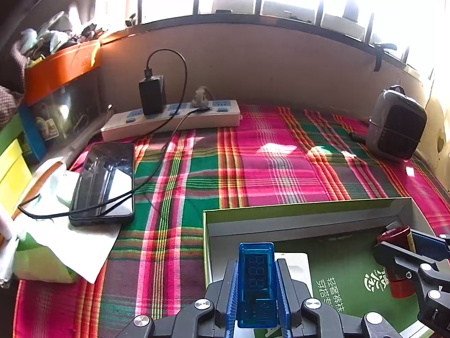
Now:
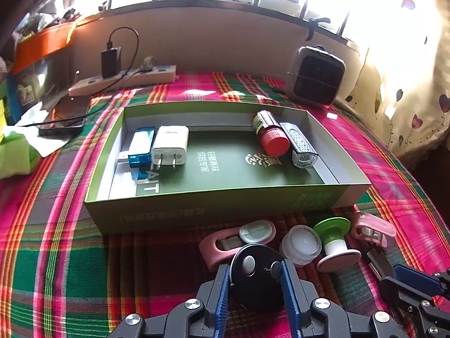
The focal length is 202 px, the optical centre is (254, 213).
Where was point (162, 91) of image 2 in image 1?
[230, 145]
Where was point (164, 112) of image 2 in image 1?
[265, 217]
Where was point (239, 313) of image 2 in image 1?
out of view
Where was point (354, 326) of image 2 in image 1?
on the gripper
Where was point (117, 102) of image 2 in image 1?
[173, 161]
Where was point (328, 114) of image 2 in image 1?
[407, 170]
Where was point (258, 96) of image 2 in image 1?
[344, 154]
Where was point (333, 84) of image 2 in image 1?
[416, 137]
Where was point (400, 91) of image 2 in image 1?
out of view
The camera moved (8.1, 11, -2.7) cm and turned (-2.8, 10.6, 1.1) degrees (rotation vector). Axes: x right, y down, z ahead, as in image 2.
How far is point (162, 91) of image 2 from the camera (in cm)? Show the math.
In image 1: (230, 145)
Lens distortion: too large to triangulate
Estimated depth ≈ 29.0 cm
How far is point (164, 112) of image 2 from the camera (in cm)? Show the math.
In image 1: (265, 217)
Lens distortion: too large to triangulate
Estimated depth ≈ 19.3 cm
